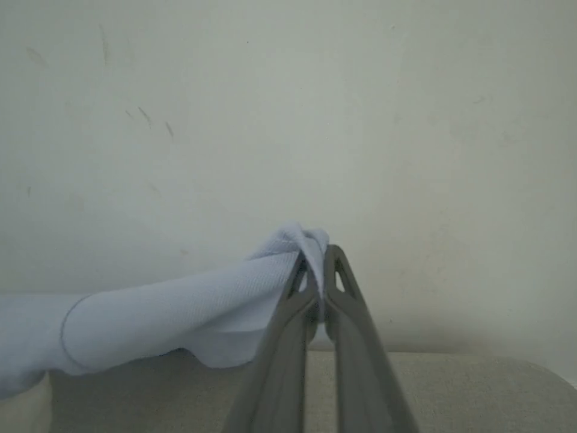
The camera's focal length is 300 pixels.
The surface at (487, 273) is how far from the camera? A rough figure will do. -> Roughly 34 centimeters from the viewpoint.
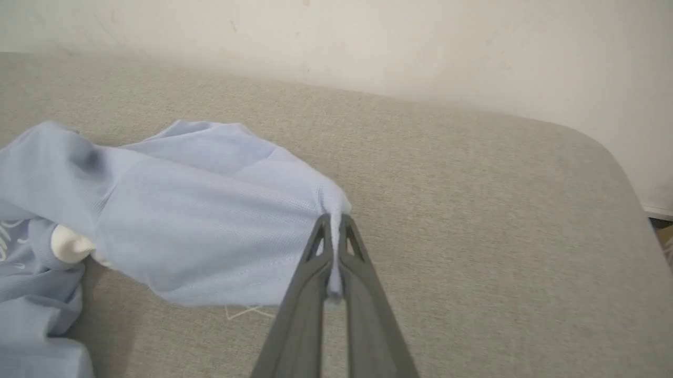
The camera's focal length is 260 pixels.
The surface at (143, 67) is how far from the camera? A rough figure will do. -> Roughly 36 centimeters from the viewpoint.
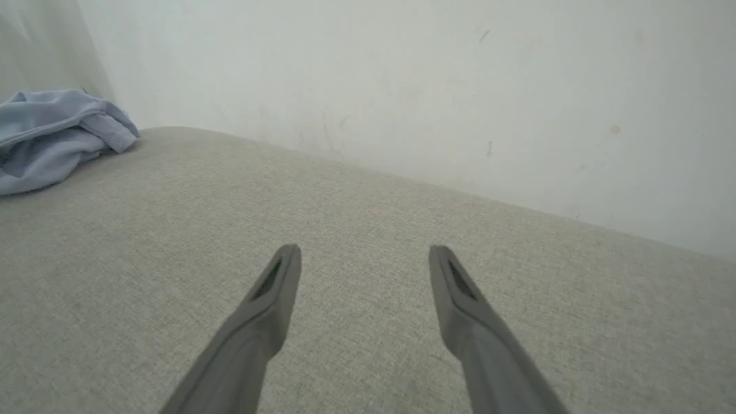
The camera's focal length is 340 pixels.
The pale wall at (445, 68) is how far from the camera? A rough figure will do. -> Roughly 41 centimeters from the viewpoint.
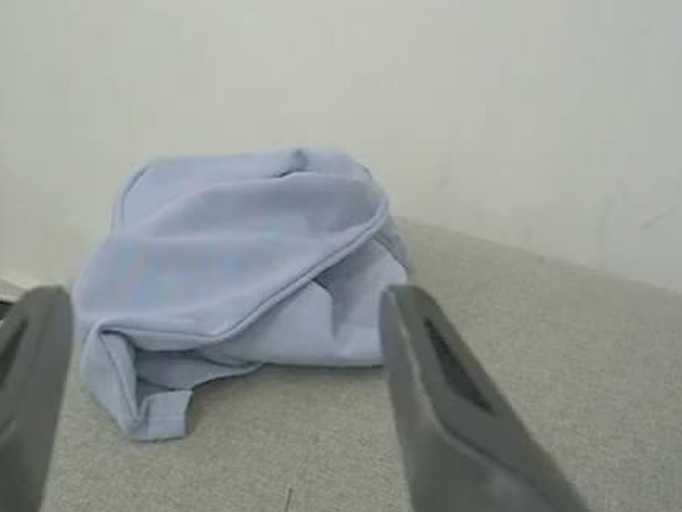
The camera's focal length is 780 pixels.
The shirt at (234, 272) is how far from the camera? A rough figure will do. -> Roughly 37 centimeters from the viewpoint.
